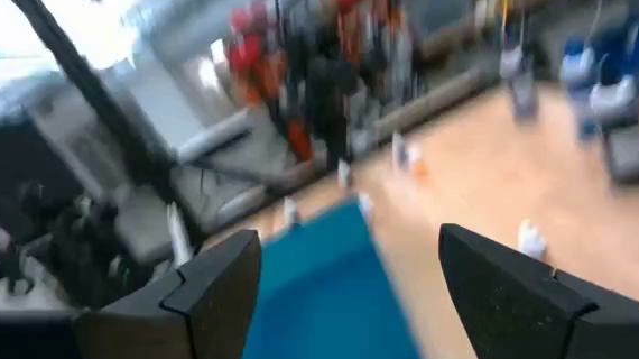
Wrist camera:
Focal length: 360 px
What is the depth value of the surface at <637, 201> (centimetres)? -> The depth is 32.2 centimetres.
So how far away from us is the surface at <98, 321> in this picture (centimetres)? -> 3.8 centimetres.
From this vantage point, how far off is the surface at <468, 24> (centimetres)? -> 242.8 centimetres.
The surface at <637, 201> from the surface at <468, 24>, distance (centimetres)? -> Somewhere around 246.8 centimetres.
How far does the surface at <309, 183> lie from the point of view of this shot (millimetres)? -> 788 millimetres.
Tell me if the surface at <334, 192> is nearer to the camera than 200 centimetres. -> Yes
